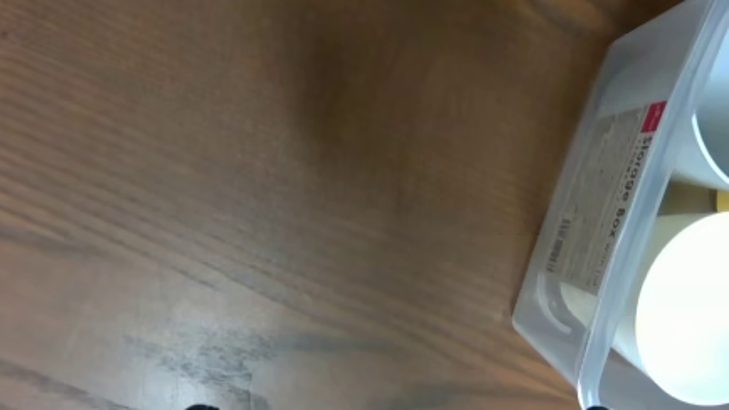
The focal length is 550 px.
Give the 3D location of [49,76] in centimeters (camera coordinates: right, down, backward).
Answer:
(-13.8, -5.6, -24.9)

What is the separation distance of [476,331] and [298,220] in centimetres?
10.9

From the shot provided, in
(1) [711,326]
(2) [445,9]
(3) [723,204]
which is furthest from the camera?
(2) [445,9]

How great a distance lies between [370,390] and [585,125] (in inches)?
6.86

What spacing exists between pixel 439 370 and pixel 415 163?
0.355 ft

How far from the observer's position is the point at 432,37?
0.271 m

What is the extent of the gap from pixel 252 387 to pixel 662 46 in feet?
0.790

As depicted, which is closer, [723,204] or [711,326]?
[711,326]

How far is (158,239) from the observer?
258 mm

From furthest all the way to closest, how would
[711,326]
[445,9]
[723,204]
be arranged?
[445,9], [723,204], [711,326]

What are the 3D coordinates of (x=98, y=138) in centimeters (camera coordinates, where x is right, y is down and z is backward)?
(-11.9, -2.9, -25.3)

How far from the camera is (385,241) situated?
0.895 ft

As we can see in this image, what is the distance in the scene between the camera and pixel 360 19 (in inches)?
10.46

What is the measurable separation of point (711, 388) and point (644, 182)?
89 millimetres

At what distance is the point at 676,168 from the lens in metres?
0.217

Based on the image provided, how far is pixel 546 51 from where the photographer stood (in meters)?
0.279

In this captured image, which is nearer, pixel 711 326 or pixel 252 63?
pixel 711 326

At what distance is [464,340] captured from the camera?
281 millimetres

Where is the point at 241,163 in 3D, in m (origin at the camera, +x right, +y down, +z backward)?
(-0.058, -0.019, -0.262)

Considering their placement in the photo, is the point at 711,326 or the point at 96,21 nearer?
the point at 711,326

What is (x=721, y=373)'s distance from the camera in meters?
0.204

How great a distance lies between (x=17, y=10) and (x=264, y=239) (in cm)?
14.3

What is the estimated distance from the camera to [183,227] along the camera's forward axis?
0.260 meters
